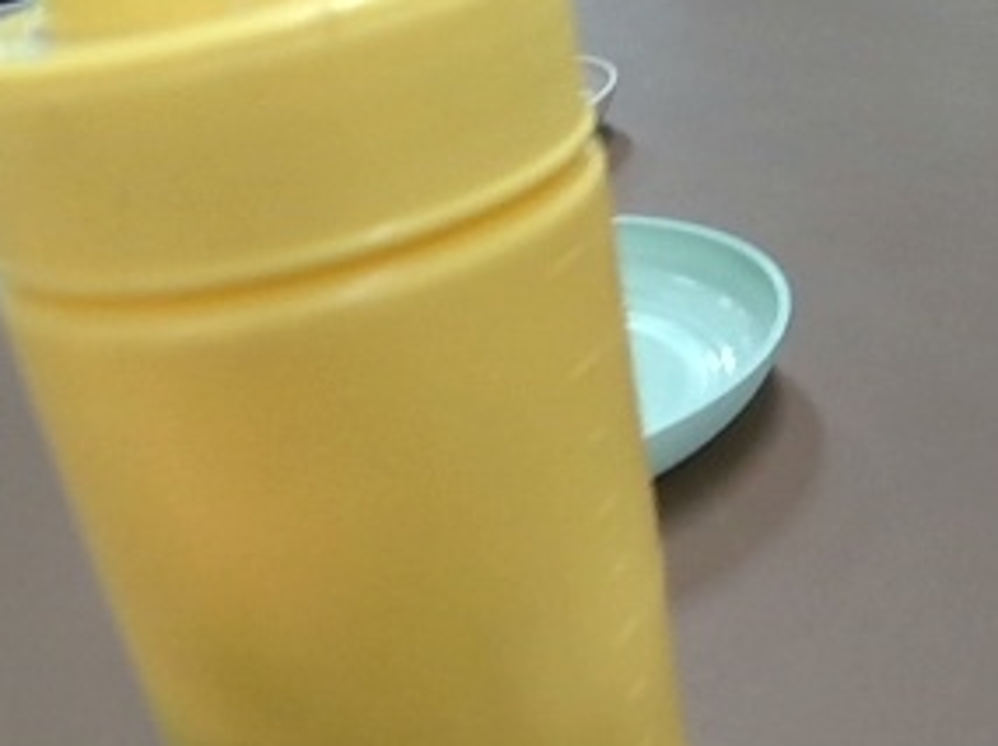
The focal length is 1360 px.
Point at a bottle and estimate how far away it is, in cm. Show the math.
Location: (348, 569)
Edges: (77, 517), (637, 403)
Size in pixels = sqrt((637 - 77)^2 + (517 - 403)^2) = 571 px
Real size ≈ 5.7 cm
Depth = focal length * real size / size in pixels = 1360 * 5.7 / 571 = 13.6 cm
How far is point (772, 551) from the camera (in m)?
0.33
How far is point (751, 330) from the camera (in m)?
0.40
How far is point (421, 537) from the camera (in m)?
0.13
